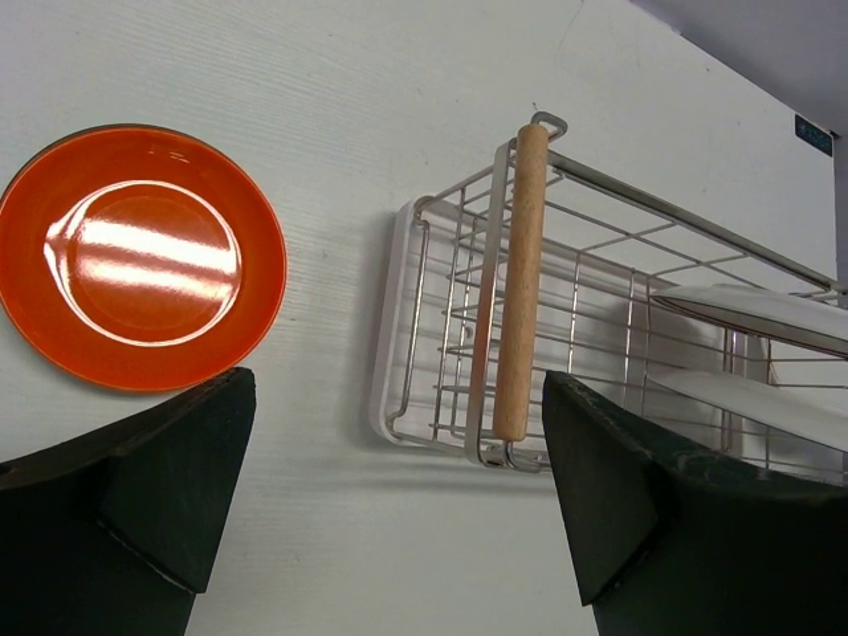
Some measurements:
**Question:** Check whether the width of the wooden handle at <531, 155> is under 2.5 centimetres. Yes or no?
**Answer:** yes

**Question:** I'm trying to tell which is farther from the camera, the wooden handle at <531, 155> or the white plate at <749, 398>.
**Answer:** white plate

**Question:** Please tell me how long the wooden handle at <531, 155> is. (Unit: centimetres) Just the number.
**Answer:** 14.3

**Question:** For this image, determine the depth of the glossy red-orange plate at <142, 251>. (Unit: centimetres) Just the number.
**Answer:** 31.1

